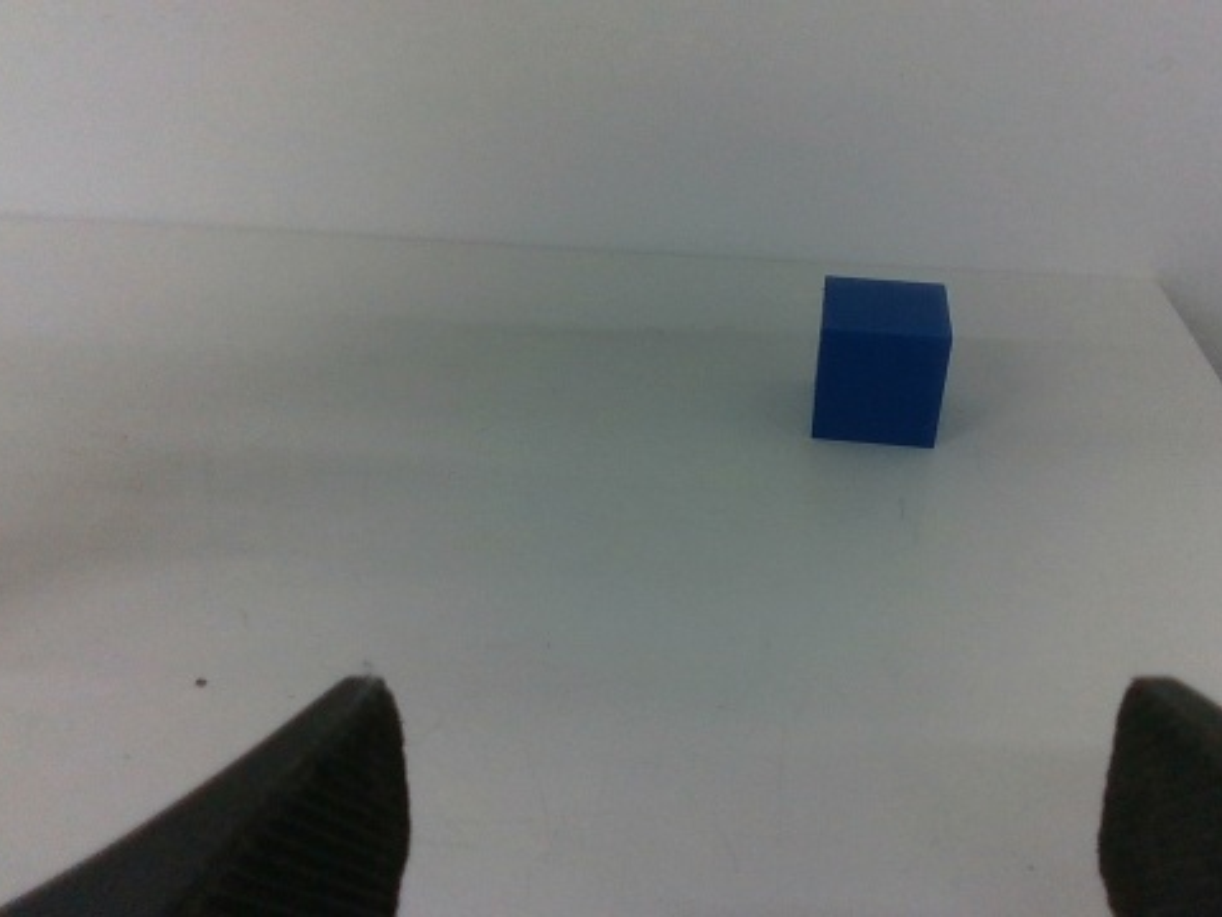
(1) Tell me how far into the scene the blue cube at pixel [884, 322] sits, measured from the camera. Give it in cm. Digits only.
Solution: 44.8
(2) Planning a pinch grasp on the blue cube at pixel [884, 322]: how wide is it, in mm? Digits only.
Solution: 49
